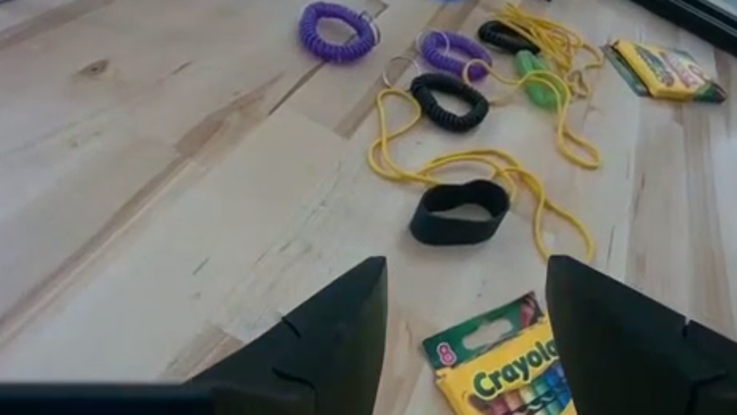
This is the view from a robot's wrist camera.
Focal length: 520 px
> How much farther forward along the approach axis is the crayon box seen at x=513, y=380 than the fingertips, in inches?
~3.1 in
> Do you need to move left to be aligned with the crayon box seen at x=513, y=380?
no
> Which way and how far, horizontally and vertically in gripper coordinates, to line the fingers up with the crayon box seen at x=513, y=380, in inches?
right: 1.0 in; down: 3.7 in
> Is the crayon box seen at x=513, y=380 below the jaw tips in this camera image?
yes
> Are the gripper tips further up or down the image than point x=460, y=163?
down
